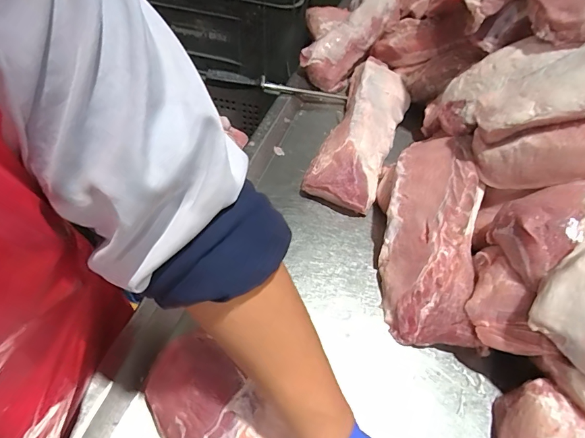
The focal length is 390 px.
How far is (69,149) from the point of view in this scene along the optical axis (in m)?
0.218

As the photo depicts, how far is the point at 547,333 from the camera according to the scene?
0.410 meters

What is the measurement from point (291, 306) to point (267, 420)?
0.144m

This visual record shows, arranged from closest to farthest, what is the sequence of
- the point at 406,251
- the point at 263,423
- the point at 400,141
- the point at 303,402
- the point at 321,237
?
the point at 303,402, the point at 263,423, the point at 406,251, the point at 321,237, the point at 400,141

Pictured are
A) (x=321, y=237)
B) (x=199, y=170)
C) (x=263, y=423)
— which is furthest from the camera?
(x=321, y=237)

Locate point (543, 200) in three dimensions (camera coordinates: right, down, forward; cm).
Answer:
(32.0, -2.4, 48.3)

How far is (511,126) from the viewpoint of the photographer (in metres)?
0.512

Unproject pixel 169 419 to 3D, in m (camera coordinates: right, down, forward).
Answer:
(-0.125, 0.205, 0.404)

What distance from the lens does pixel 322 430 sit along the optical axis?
311 mm

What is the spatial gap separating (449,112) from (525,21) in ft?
0.606

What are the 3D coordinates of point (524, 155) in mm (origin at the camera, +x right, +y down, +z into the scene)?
(315, -86, 515)

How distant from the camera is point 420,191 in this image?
22.66 inches

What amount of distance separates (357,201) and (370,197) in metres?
0.040

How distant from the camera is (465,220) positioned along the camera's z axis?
1.743ft

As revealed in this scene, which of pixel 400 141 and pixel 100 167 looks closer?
pixel 100 167

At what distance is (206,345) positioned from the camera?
43.8 centimetres

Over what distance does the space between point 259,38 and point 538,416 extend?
896 millimetres

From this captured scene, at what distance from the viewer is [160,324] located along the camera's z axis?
496mm

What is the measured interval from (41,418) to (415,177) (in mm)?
530

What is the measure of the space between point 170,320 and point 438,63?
0.748 m

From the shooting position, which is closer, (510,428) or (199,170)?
(199,170)

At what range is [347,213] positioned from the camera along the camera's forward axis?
675 mm

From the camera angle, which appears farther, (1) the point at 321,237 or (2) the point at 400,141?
(2) the point at 400,141
